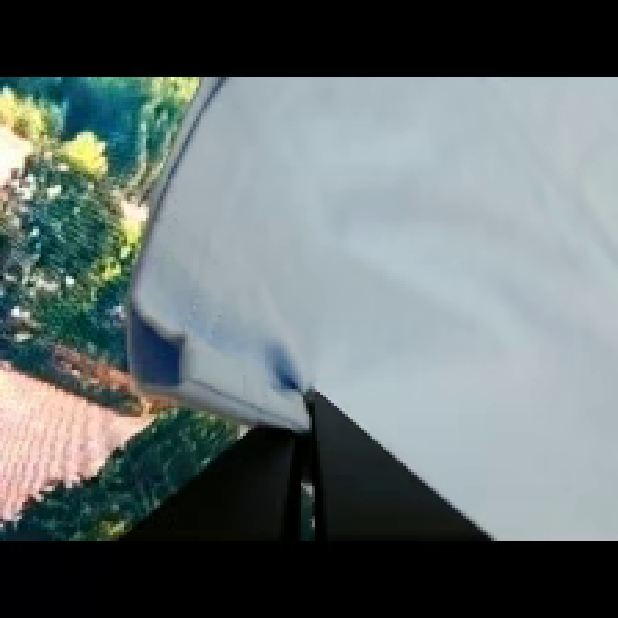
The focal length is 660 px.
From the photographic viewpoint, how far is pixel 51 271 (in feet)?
0.653

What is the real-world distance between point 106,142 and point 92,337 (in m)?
0.061

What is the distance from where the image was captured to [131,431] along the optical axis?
8.84 inches

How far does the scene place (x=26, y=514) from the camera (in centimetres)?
21.7

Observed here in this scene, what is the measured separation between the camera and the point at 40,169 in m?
0.189

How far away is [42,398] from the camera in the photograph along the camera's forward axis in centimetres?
20.9

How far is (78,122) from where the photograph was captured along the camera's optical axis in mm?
190

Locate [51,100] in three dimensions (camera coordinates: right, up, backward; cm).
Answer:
(-6.6, 6.1, -18.5)

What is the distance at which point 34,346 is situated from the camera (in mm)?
203

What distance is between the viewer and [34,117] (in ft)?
0.606

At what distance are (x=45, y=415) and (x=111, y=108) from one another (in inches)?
3.82

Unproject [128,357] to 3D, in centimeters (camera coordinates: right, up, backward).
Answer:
(-5.2, -1.2, -21.6)

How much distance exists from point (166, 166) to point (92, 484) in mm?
108

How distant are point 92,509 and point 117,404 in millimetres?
38

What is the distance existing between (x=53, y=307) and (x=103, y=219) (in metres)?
0.031

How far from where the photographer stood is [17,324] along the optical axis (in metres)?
0.199

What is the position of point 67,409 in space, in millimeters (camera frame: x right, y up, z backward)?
(-71, -29, -213)
